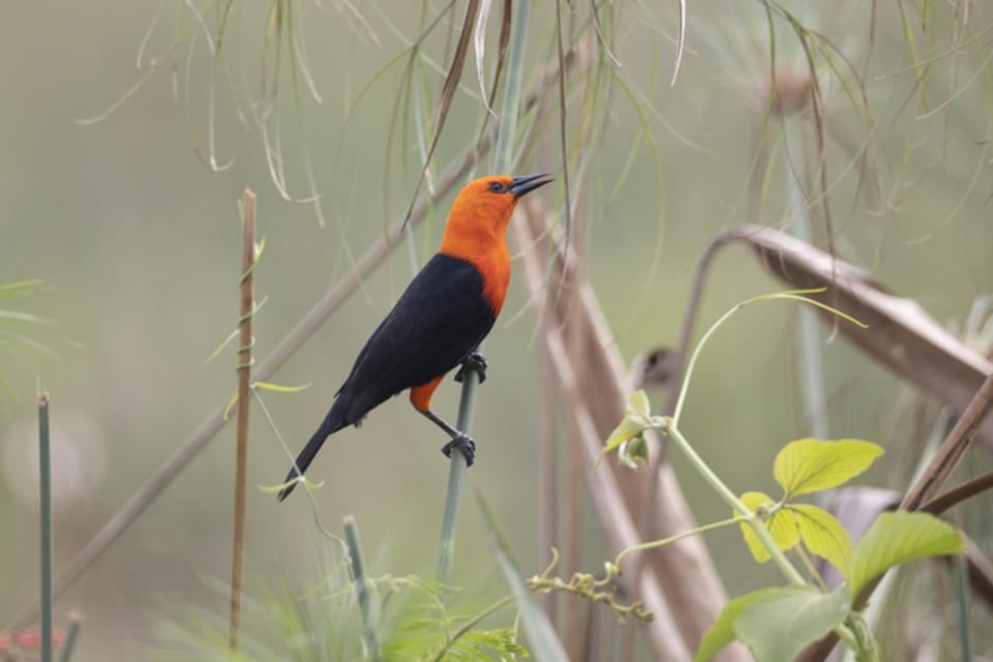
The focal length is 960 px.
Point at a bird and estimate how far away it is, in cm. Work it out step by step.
Pixel: (433, 319)
Edges: (281, 499), (542, 173)
Apparent size = √((542 - 281)² + (499 - 173)²) = 418 px
Real size ≈ 23.3 cm
Depth = focal length · real size / apparent size = 960 · 23.3 / 418 = 53.5 cm
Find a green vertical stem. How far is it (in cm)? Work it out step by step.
Pixel: (806, 313)
Edges: (790, 118), (818, 438)
Apparent size = √((818 - 790)² + (438 - 118)²) = 321 px
Real size ≈ 25.8 cm
Depth = focal length · real size / apparent size = 960 · 25.8 / 321 = 77.2 cm
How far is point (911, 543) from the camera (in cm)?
33.1
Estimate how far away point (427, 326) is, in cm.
52.5
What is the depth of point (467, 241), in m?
0.571
